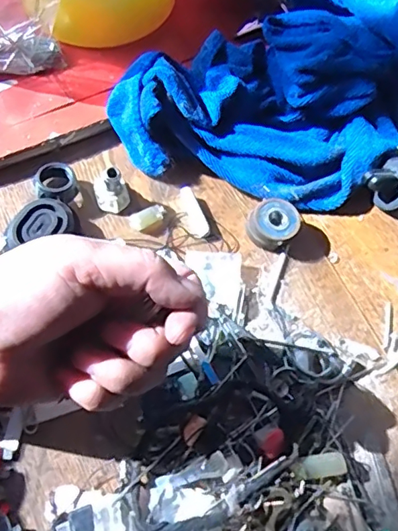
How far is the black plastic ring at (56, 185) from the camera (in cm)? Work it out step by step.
Opposite edges: (33, 183), (78, 183)
Actual size ≈ 3.0 cm
Size in the image = 78 - 33 = 45 px
Focal length ≈ 520 px
Distance from the camera = focal length * actual size / size in the image = 520 * 3.0 / 45 = 34.7 cm
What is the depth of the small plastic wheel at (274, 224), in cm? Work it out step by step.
Opposite edges: (253, 243), (292, 204)
Actual size ≈ 3.5 cm
Size in the image = sqrt((292 - 253)^2 + (243 - 204)^2) = 55 px
Distance from the camera = focal length * actual size / size in the image = 520 * 3.5 / 55 = 33.1 cm
